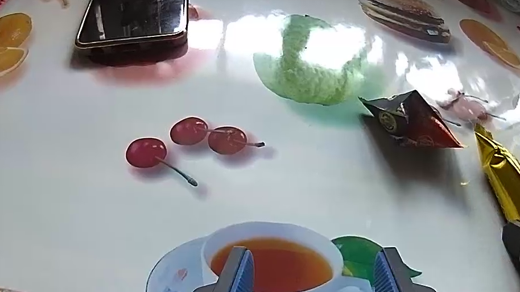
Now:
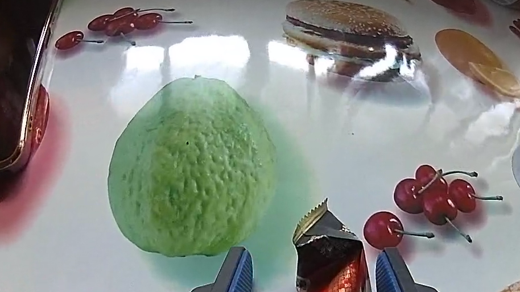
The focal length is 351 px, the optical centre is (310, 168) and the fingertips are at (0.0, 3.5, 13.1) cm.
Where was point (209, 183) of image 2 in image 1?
[322, 69]
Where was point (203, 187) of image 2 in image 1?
[318, 71]
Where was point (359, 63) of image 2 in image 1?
[408, 28]
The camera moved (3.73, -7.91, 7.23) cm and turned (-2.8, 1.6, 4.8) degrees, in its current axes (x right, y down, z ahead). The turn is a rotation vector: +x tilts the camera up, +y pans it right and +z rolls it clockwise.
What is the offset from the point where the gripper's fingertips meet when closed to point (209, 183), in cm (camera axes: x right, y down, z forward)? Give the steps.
In image 1: (322, 69)
Lens distortion: small
Corrected for the turn = (322, 69) rotated by (2.8, -1.6, -4.8) degrees = (303, 50)
Shift in y = 50 - 183 = -133 px
Pixels from centre = 50 - 168 = -118 px
Depth = (focal length * move down - pixels from centre * move ahead) / shift = (351 * (-7.91) - (-118) * 7.23) / (-133) = (-2776.41 - (-853.14)) / (-133) = -1923.27 / (-133) = 14.5 cm
Right of the camera = (x - centre x) * depth / focal length = (209 - 310) * 14.5 / 351 = -4.2 cm
Down from the camera = (y - centre y) * depth / focal length = (183 - 168) * 14.5 / 351 = 0.6 cm
From the fingertips = (right, down, depth) - fingertips = (-4.2, 0.6, 14.5) - (0.0, 3.5, 13.1) = (-4.2, -2.9, 1.4) cm
Between the fingers? no
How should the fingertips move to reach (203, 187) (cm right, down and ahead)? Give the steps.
In image 1: (318, 71)
Lens distortion: small
Corrected for the turn = (318, 71) rotated by (2.8, -1.6, -4.8) degrees = (299, 52)
Shift in y = 52 - 187 = -135 px
Pixels from centre = 52 - 168 = -116 px
Depth = (focal length * move down - pixels from centre * move ahead) / shift = (351 * (-7.91) - (-116) * 7.23) / (-135) = (-2776.41 - (-838.68)) / (-135) = -1937.73 / (-135) = 14.4 cm
Right of the camera: about -4.6 cm
Down from the camera: about 0.8 cm
From the fingertips = (right, down, depth) - fingertips = (-4.6, 0.8, 14.4) - (0.0, 3.5, 13.1) = (-4.6, -2.7, 1.3) cm
Between the fingers? no
